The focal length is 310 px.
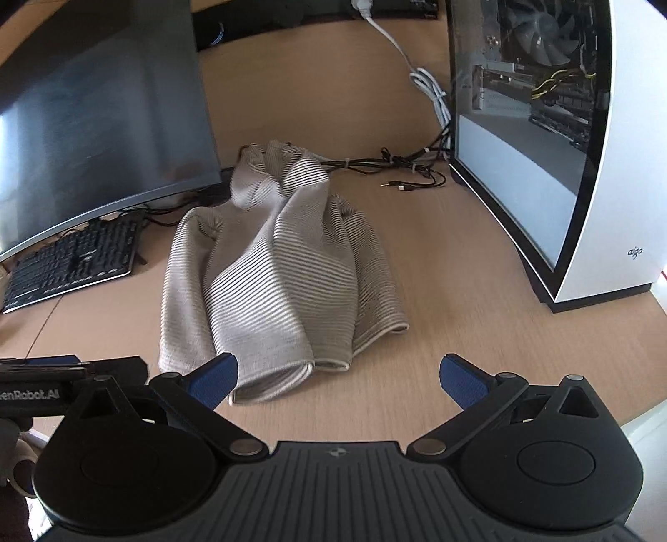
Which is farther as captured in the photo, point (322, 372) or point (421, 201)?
point (421, 201)

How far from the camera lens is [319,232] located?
31.8cm

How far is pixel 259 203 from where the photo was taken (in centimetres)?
42.8

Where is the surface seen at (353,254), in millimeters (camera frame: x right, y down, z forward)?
(17, -36, 338)

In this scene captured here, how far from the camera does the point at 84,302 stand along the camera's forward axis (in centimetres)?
37.9

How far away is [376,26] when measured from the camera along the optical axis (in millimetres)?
348

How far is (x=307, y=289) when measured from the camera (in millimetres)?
262

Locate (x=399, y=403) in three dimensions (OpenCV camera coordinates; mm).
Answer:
(48, 90, 229)

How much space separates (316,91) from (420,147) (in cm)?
22.1

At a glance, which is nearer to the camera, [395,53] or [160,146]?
[160,146]

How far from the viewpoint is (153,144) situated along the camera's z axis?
35.1 cm

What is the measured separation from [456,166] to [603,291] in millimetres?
325

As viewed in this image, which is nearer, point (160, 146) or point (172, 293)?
point (172, 293)

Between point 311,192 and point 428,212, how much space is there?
172 millimetres

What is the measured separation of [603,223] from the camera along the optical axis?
0.189 meters

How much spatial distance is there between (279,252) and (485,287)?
0.214 m

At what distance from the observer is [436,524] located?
37mm

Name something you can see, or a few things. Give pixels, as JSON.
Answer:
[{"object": "white cord", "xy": [430, 88]}, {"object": "white glass-sided computer case", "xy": [563, 146]}]
